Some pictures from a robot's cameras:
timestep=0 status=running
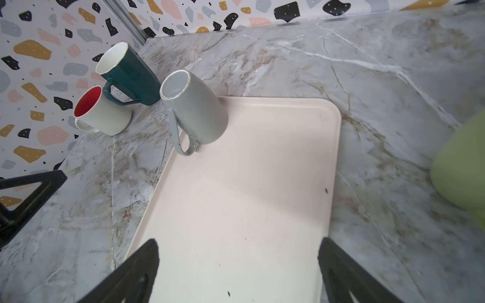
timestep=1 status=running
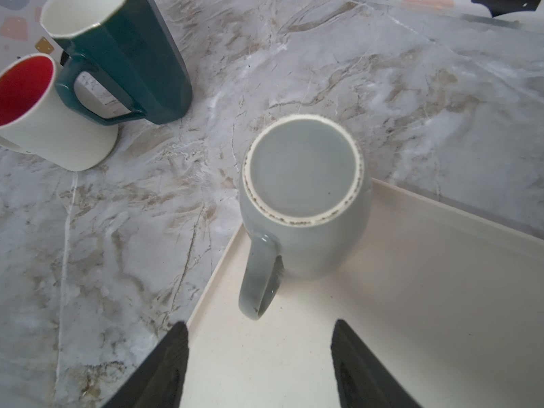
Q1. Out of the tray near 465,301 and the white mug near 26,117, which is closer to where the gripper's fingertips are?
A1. tray

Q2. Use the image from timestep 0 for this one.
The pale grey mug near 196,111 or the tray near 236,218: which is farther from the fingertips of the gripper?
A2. pale grey mug

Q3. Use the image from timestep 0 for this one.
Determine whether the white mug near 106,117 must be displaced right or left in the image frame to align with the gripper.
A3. right

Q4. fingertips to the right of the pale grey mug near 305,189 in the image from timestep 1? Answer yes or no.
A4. no

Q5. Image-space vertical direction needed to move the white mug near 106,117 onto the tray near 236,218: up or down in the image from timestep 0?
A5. down

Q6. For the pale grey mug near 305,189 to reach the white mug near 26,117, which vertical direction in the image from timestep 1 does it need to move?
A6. up

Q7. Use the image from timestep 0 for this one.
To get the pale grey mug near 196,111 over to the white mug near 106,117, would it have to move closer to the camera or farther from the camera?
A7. farther

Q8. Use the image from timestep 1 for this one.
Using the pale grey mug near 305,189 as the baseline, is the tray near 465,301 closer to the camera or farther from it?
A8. farther

